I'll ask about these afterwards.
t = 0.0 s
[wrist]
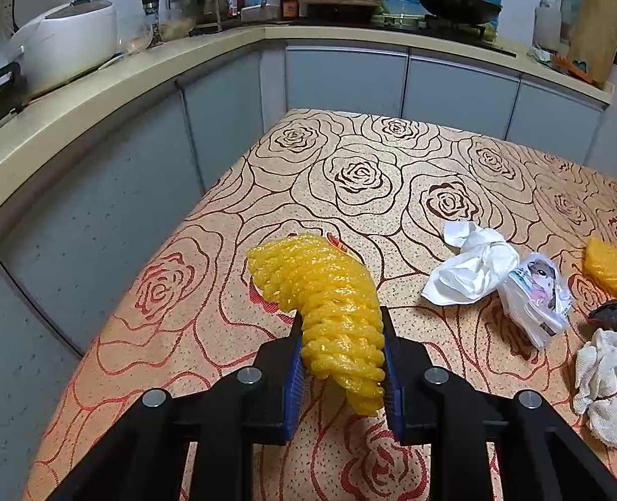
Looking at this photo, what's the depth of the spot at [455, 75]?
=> 29.0 inches
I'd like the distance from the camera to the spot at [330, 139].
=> 15.1 inches
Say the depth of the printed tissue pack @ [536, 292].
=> 5.8 inches
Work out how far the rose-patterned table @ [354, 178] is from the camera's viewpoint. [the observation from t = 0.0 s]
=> 12.3 inches
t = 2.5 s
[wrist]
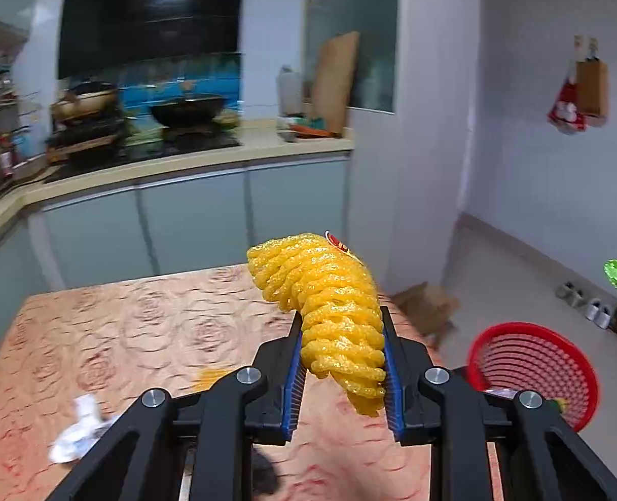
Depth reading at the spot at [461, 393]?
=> 2.6 inches
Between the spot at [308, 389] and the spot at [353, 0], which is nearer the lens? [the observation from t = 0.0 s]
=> the spot at [308, 389]
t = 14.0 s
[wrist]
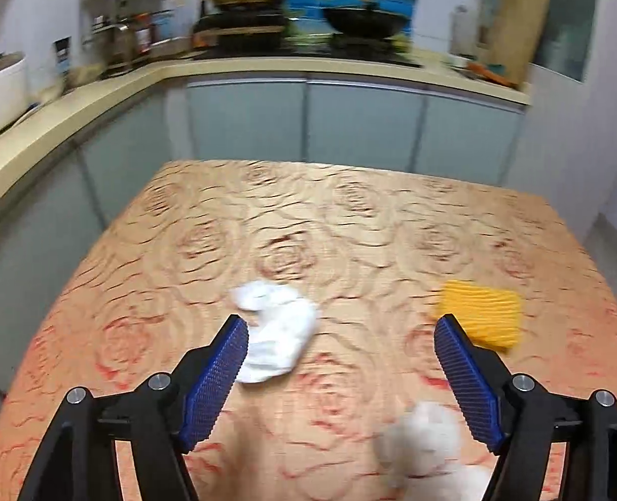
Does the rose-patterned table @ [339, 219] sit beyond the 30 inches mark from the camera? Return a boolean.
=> false
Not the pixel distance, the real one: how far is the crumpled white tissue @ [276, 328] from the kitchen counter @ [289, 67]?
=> 31.6 inches
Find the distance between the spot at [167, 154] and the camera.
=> 35.6 inches
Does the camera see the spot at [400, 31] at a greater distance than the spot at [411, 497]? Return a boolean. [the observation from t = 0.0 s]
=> true
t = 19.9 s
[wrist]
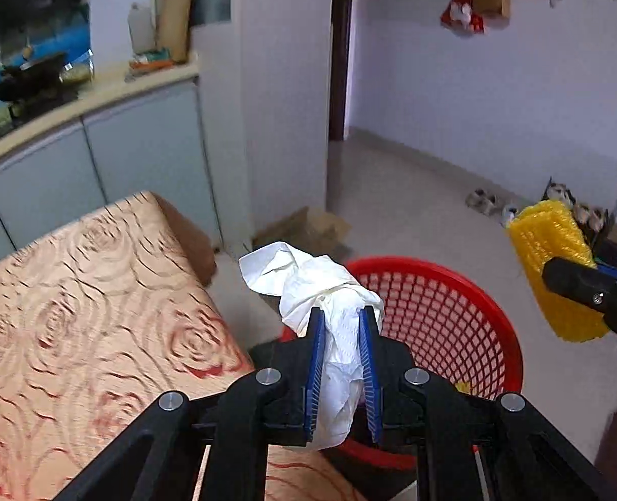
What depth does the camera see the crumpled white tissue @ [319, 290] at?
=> 5.2 inches
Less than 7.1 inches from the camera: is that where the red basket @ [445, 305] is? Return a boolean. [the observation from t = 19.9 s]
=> false
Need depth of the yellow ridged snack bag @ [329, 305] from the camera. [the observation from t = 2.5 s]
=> 3.7 inches
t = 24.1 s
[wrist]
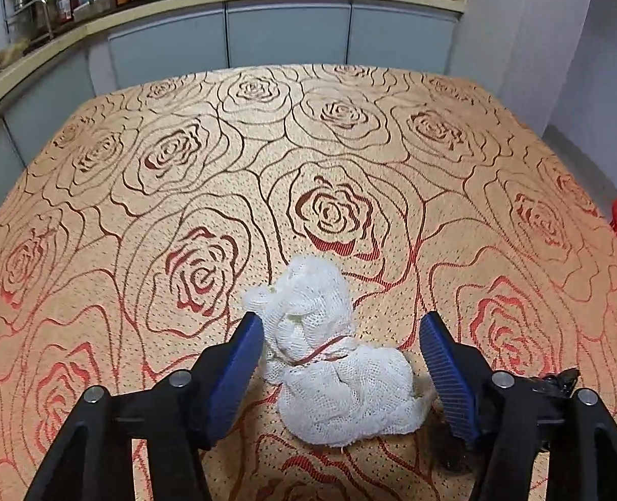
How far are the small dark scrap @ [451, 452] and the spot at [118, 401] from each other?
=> 5.3 inches
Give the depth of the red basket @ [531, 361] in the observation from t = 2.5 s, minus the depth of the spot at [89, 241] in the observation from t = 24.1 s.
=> 7.4 inches
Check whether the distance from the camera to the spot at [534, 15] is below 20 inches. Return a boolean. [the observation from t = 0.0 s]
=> false
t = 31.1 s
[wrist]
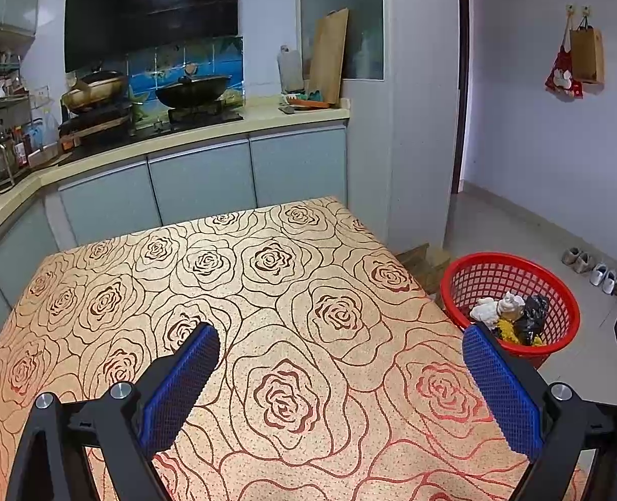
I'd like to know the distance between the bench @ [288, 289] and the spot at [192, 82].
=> 37.0 inches
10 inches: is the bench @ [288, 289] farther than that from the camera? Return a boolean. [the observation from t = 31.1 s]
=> true
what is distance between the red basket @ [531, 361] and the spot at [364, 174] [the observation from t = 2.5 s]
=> 32.3 inches
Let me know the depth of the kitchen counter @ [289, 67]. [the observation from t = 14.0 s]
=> 30.5 inches
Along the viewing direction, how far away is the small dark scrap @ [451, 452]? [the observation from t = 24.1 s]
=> 4.4 inches
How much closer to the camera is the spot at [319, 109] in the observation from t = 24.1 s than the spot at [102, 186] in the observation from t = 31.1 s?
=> 23.0 inches
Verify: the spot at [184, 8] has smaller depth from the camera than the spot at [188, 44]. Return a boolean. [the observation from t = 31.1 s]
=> true
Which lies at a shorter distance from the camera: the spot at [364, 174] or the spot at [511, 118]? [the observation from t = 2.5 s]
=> the spot at [364, 174]
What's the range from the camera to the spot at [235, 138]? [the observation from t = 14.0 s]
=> 35.9 inches
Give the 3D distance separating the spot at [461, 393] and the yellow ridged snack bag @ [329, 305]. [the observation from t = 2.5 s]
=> 1.8 inches
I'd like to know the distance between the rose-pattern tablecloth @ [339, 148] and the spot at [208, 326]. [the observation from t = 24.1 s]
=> 7.0 inches
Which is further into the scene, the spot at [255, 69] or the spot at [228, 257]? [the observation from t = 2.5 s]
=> the spot at [255, 69]
